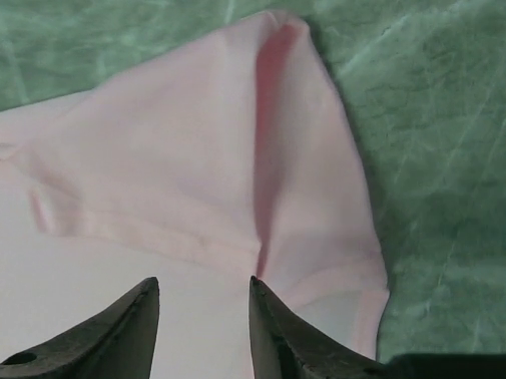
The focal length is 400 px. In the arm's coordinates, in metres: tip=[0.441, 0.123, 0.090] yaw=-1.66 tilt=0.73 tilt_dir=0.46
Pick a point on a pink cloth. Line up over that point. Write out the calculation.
Pink cloth: pixel (204, 170)
Spot straight below the gripper: (262, 242)
Gap right in the picture ≈ -0.032 m
Gap up in the picture ≈ 0.036 m
Picture right, in the arm's axes = (cos(yaw), sin(yaw)) = (cos(-1.66), sin(-1.66)) = (-0.089, -0.996)
Picture up, in the arm's axes = (-sin(yaw), cos(yaw)) = (0.996, -0.089)
Move = gap right × picture right + gap up × picture up = -0.032 × (-0.089, -0.996) + 0.036 × (0.996, -0.089) = (0.039, 0.029) m
New position = tip + move = (0.441, 0.123) + (0.039, 0.029) = (0.480, 0.152) m
Distance to move = √(0.039² + 0.029²) = 0.049 m
Lined up before moving (within 0.02 m)? 0.049 ≥ 0.02, so no
